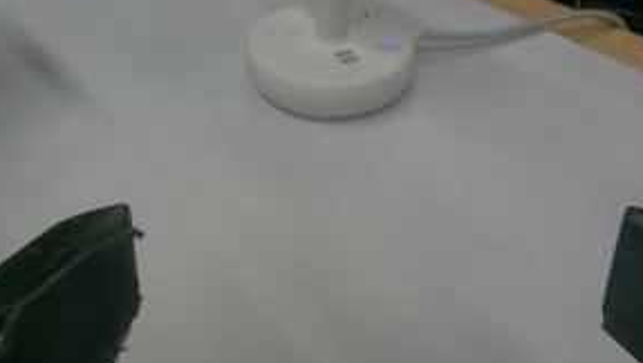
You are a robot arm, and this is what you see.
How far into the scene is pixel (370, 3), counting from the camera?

The depth is 44.4 cm.

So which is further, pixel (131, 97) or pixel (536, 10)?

It would be pixel (536, 10).

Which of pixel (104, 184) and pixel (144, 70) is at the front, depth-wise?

Going with pixel (104, 184).

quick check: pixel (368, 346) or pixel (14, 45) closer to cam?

That's pixel (368, 346).

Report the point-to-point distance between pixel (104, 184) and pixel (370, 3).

roughly 28.8 cm

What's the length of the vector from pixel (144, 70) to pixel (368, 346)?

Roughly 26.3 cm in a straight line.

